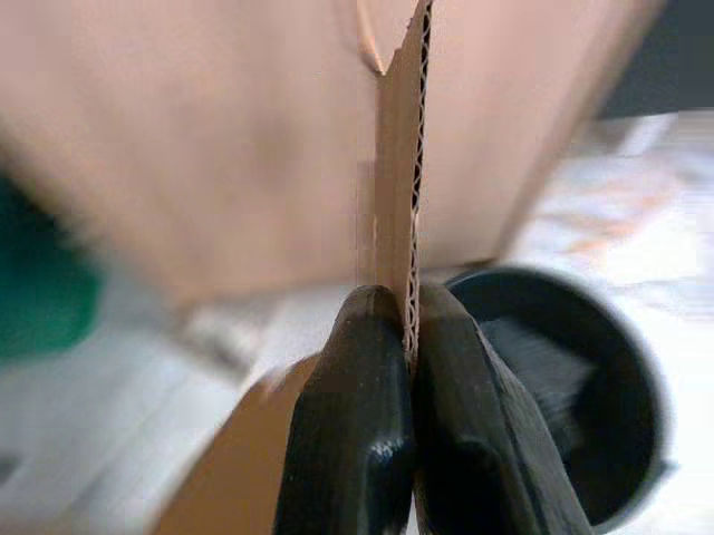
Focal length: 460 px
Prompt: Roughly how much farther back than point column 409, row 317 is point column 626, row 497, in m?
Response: Around 0.381 m, I think.

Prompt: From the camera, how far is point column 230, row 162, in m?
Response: About 0.446 m from the camera.

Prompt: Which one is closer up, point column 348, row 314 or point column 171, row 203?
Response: It's point column 348, row 314.

